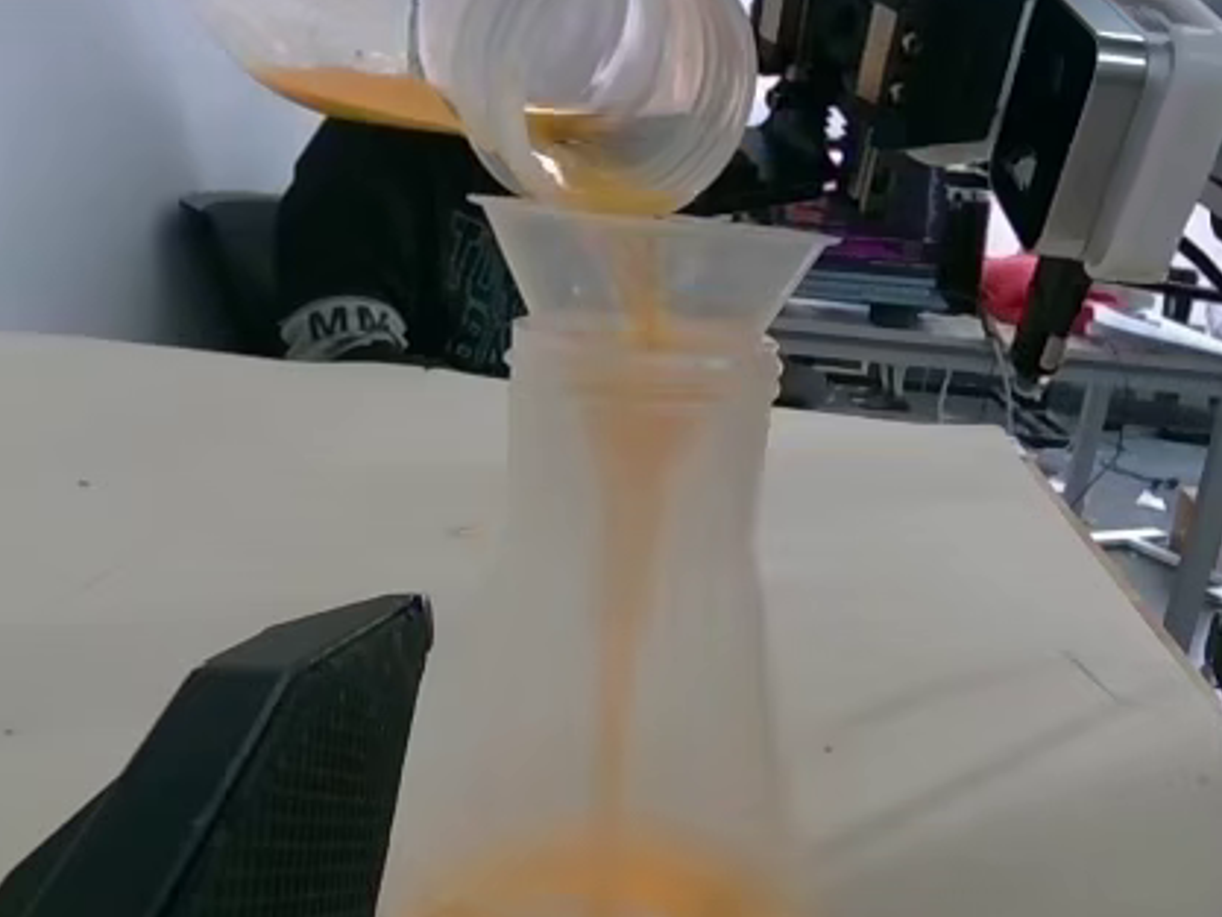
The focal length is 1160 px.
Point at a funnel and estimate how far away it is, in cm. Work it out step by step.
Position in the image: (725, 279)
Opposite edges: (502, 253), (796, 286)
Size in the image = sqrt((796 - 502)^2 + (286 - 253)^2) = 296 px
Physical size ≈ 4.1 cm
Distance = focal length * physical size / size in the image = 1160 * 4.1 / 296 = 16.1 cm
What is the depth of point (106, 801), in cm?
6.4
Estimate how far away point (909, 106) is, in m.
0.220
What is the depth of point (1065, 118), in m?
0.198
